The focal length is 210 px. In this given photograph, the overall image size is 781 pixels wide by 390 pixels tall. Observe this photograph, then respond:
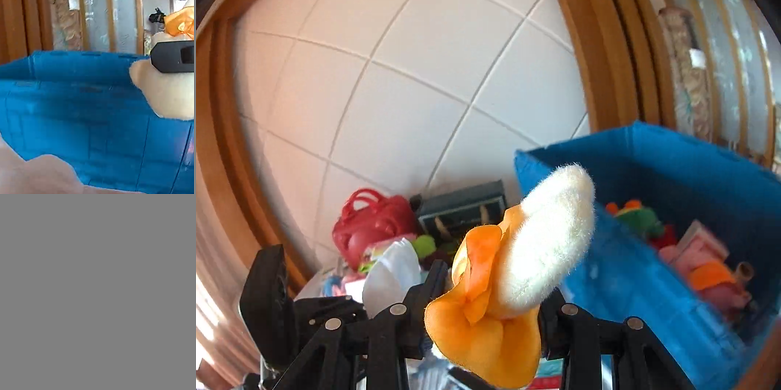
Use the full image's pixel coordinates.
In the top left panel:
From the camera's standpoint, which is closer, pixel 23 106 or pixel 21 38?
pixel 23 106

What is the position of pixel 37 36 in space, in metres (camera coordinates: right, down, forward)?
(-0.292, -0.320, 1.047)

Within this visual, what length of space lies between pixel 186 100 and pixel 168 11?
4.392m

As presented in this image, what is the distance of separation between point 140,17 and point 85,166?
1360 mm

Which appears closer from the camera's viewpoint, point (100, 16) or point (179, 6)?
point (100, 16)

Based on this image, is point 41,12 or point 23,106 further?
point 41,12

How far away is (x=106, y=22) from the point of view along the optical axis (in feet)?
5.171

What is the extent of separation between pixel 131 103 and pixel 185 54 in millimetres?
176

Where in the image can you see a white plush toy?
(32,178)

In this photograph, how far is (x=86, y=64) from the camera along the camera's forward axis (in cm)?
69.1

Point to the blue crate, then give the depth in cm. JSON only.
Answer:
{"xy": [116, 140], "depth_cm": 30.2}

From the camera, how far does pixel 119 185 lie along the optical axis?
1.071 feet

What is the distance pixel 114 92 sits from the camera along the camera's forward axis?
0.300 metres

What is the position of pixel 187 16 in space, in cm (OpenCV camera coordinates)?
(6.6, -5.9, 13.5)

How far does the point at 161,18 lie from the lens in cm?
360.3

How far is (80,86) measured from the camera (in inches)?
12.26

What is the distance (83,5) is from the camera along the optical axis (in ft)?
5.053

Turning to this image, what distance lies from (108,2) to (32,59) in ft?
3.301

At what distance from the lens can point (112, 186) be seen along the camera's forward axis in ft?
1.083
